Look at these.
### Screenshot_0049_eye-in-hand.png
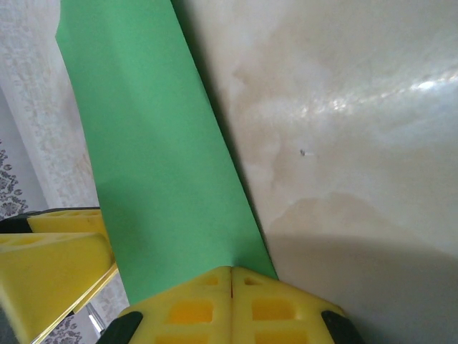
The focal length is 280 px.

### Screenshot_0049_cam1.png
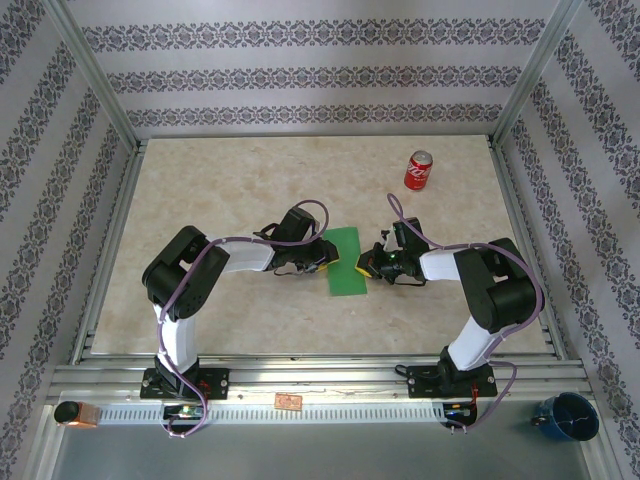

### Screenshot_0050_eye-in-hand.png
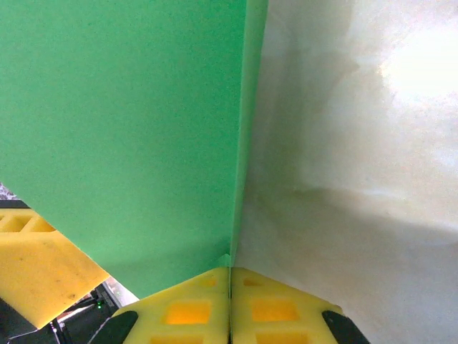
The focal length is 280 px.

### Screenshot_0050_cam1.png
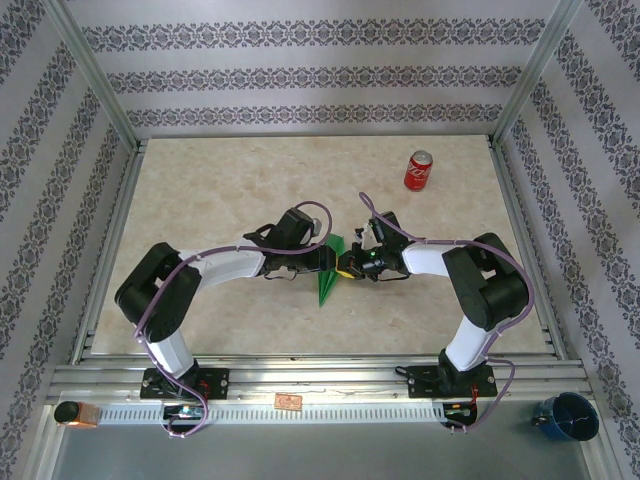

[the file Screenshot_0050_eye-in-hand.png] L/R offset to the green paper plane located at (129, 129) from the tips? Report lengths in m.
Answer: left: 0.029 m
